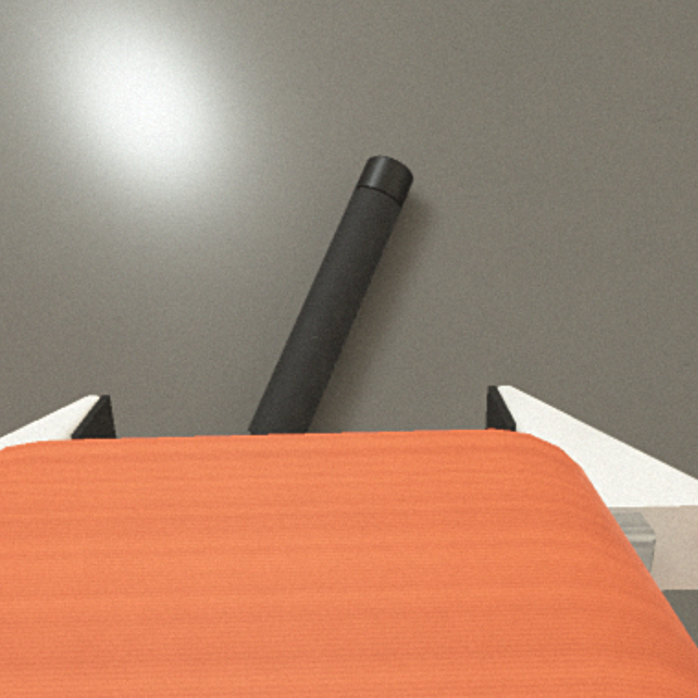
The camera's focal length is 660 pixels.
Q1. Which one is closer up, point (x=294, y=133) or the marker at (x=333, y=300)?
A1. The marker at (x=333, y=300)

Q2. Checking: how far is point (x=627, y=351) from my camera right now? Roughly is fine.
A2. 23 cm

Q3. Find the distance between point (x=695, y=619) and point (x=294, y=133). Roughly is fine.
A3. 22 cm

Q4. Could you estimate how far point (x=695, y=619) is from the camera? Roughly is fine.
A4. 21 cm

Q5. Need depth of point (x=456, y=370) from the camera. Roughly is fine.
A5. 23 cm

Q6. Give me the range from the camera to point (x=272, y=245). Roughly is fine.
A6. 25 cm

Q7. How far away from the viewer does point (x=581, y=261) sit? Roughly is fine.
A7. 24 cm

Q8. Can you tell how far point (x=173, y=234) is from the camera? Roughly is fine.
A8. 25 cm

